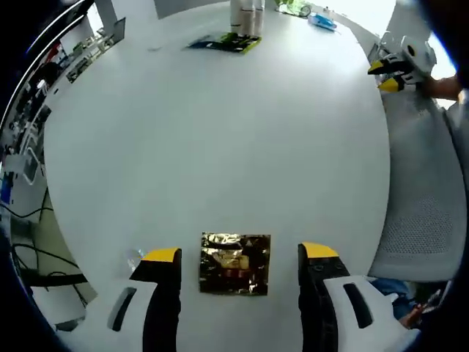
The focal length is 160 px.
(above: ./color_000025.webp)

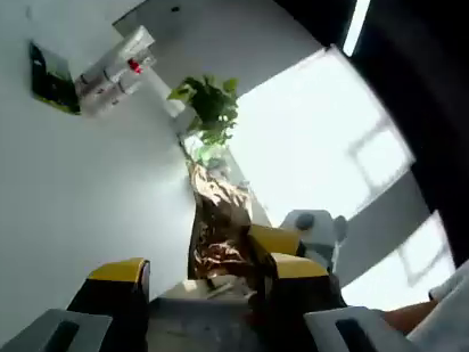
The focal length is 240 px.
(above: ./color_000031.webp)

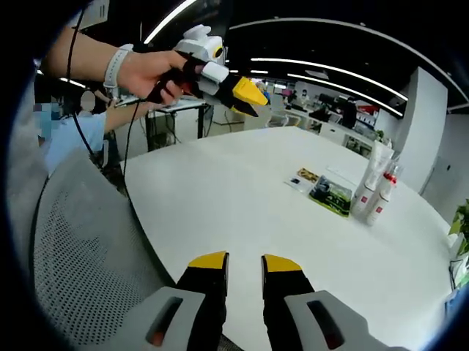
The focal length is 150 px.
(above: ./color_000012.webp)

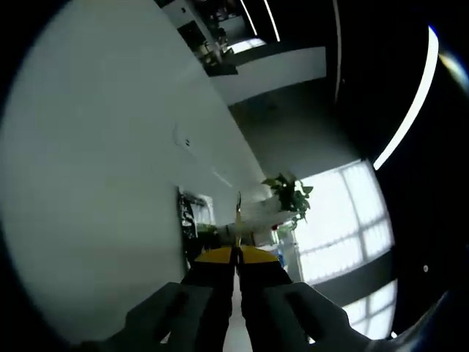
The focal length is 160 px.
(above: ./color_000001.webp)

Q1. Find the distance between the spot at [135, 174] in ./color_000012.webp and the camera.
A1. 329 millimetres.

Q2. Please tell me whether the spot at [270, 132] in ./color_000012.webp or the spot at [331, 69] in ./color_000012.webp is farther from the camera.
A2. The spot at [331, 69] in ./color_000012.webp.

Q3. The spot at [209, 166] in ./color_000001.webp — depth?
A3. 403 millimetres.

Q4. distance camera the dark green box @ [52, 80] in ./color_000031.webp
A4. 298 millimetres.

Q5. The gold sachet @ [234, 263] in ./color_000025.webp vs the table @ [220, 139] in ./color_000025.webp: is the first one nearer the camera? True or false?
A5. True.

